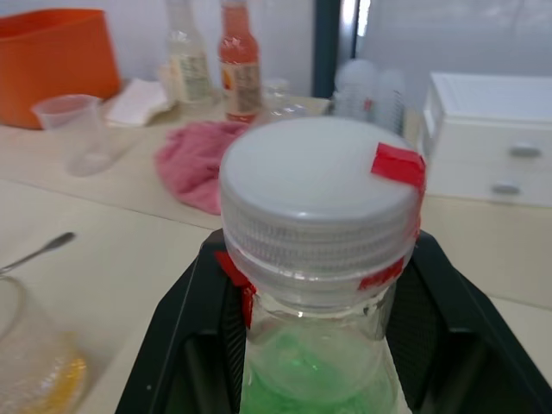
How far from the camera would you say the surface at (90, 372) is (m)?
0.250 metres
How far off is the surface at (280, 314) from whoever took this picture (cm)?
6.4 centimetres
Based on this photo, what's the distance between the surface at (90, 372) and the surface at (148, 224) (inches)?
6.6 inches
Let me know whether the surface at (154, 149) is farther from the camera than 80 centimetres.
No
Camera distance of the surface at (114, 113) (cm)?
59.5 centimetres
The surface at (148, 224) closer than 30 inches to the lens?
Yes
